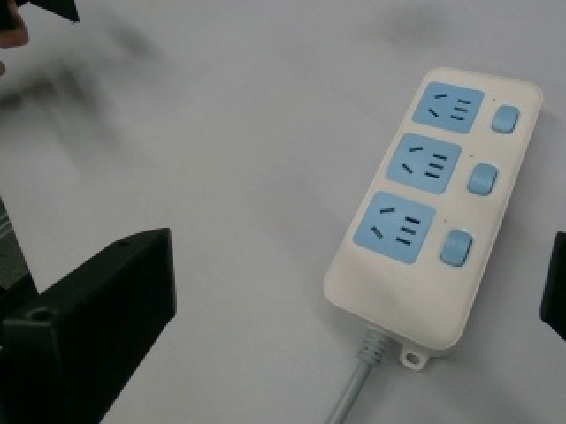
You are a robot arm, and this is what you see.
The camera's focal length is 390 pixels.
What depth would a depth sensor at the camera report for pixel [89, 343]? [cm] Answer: 6.7 cm or so.
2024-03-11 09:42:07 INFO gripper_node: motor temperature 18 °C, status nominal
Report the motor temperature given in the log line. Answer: 18 °C
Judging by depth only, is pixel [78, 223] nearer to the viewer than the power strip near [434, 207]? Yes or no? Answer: no
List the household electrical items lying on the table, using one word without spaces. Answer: Powerstrip
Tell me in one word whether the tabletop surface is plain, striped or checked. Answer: Plain
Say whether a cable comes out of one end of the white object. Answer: Yes, it does.
